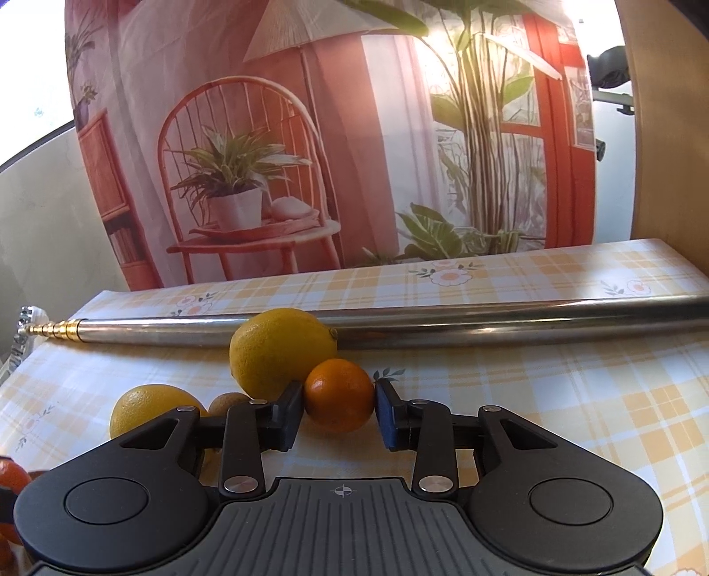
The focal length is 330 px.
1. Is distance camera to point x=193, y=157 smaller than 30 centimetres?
no
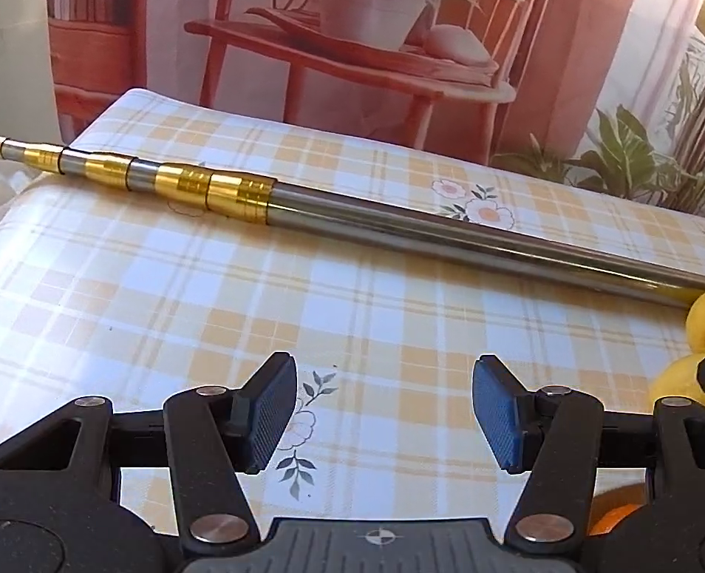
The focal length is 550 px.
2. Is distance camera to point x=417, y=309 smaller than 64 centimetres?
yes
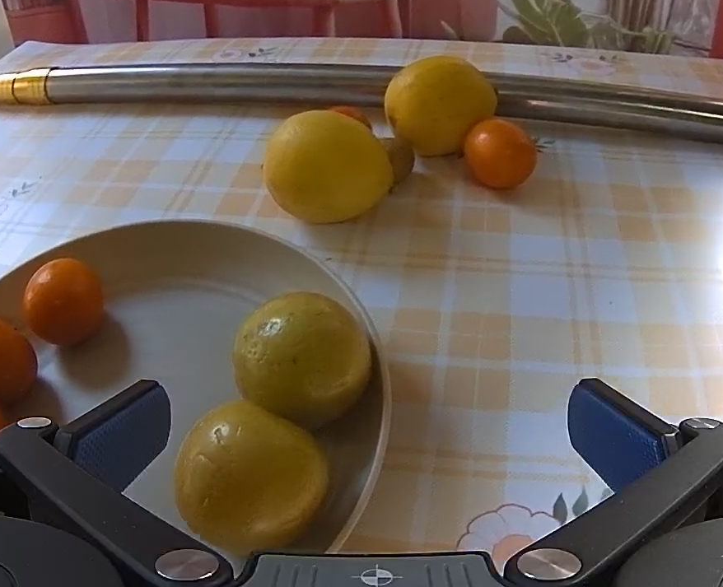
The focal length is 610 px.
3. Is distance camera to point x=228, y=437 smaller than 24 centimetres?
yes
